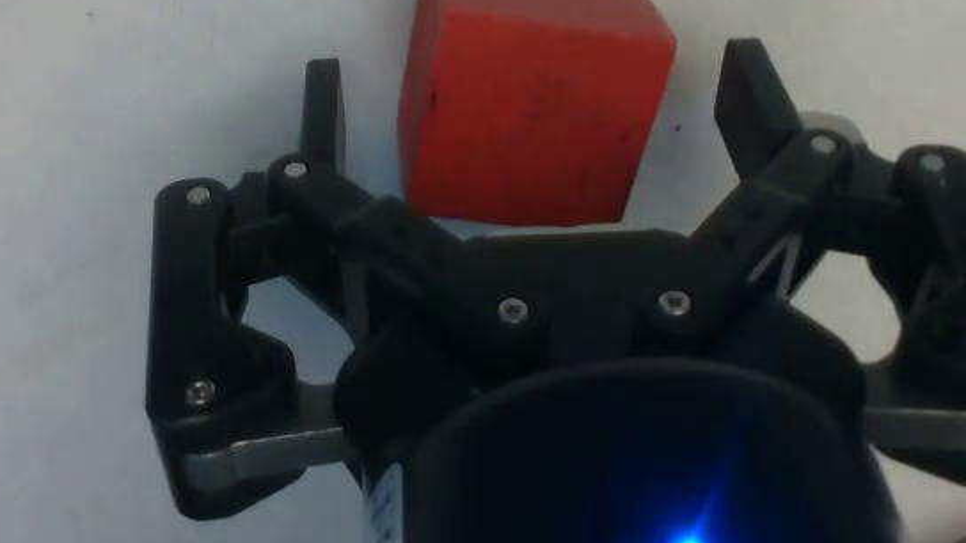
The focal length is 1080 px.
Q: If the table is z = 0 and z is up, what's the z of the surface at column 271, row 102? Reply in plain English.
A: Its height is 0.0 cm.
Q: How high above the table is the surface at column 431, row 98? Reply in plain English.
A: Its height is 5.3 cm.
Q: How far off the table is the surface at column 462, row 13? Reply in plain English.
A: Its height is 5.4 cm.
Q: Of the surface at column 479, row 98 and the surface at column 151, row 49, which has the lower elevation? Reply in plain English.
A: It's the surface at column 151, row 49.
